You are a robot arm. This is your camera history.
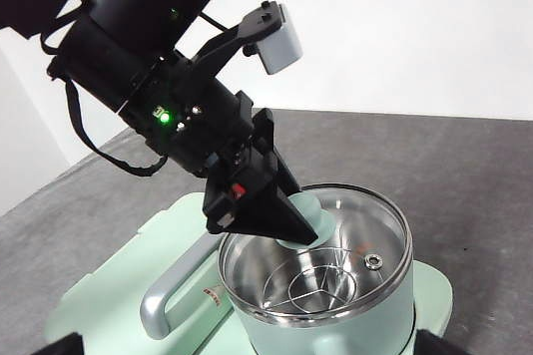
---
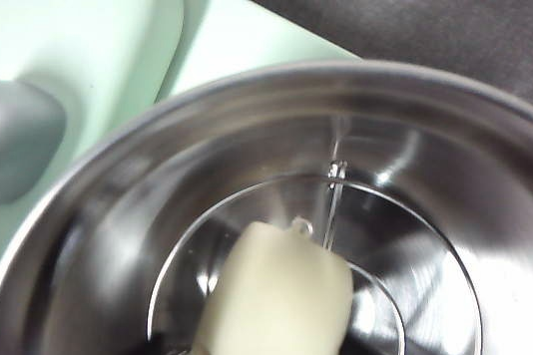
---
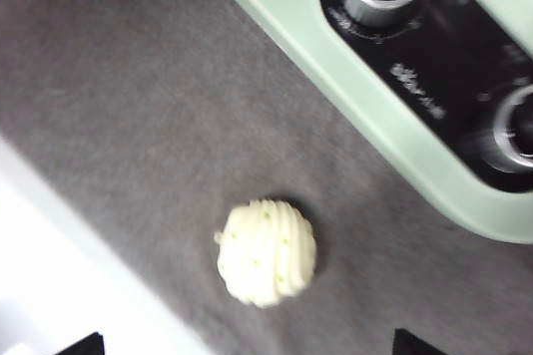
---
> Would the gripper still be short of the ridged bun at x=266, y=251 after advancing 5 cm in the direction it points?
yes
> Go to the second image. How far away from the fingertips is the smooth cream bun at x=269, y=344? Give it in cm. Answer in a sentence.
Distance from the claw tips to the smooth cream bun at x=269, y=344 is estimated at 1.6 cm.
